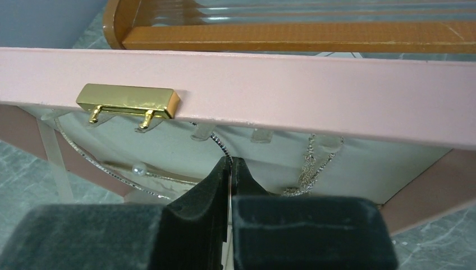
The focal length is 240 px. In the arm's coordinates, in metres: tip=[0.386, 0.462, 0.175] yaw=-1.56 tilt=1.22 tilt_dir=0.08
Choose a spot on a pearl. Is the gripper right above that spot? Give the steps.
Pearl: at (139, 168)
Where the gripper would land: (233, 164)
Error right in the picture ≈ -0.080 m
Error up in the picture ≈ 0.005 m
Picture right, in the arm's axes = (cos(yaw), sin(yaw)) = (cos(-1.56), sin(-1.56)) = (0.011, -1.000)
Picture up, in the arm's axes = (-sin(yaw), cos(yaw)) = (1.000, 0.011)
Move = error right × picture right + error up × picture up = -0.080 × (0.011, -1.000) + 0.005 × (1.000, 0.011) = (0.004, 0.080) m
New position = tip + move = (0.386, 0.462) + (0.004, 0.080) = (0.390, 0.542) m
Distance to move = √(0.004² + 0.080²) = 0.080 m
Lined up (within 0.02 m)? 0.080 ≥ 0.02, so no
